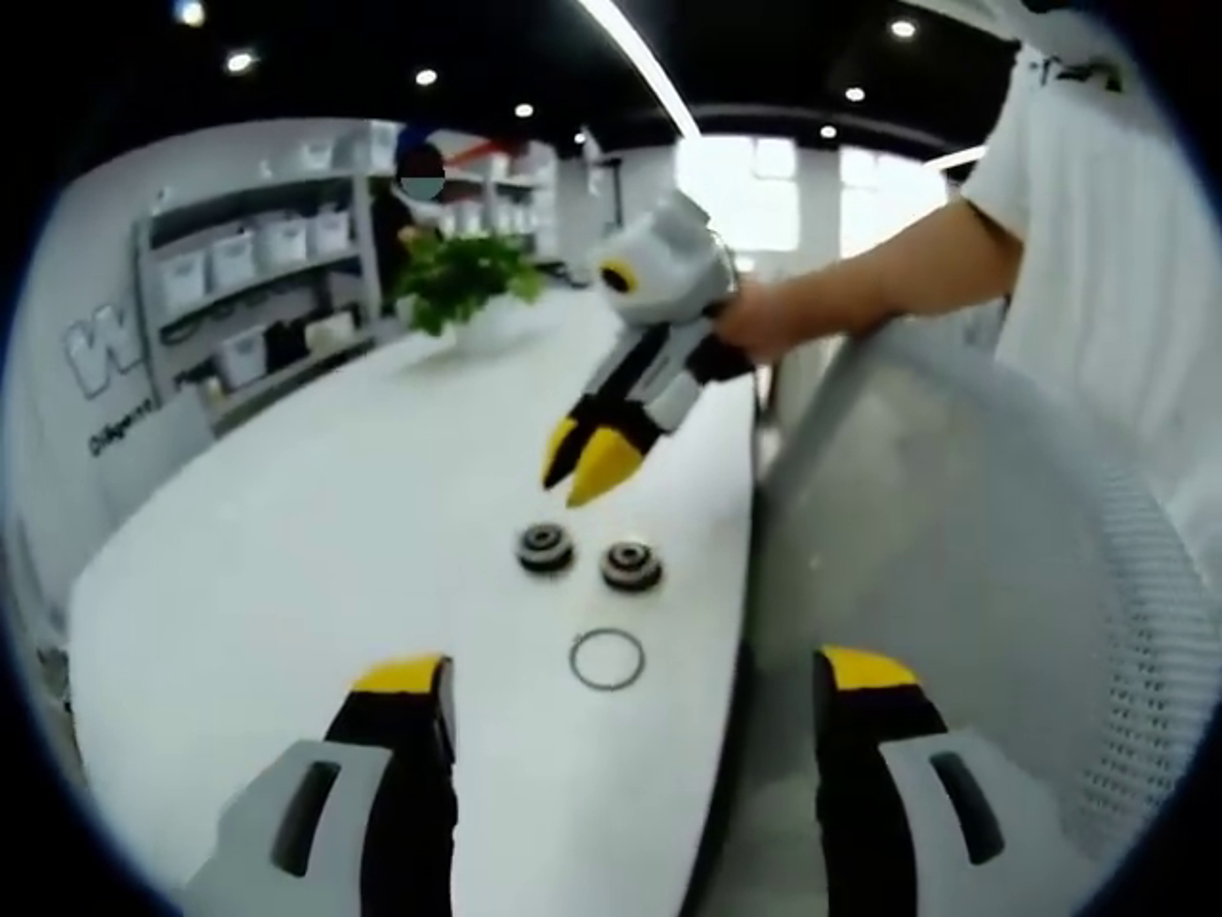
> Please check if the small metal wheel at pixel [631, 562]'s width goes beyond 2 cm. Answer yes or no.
Yes.
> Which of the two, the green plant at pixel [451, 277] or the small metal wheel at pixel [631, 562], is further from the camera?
green plant
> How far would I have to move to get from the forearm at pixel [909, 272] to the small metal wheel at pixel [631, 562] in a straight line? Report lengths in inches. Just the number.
11.2
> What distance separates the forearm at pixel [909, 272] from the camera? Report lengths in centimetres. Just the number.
20.4
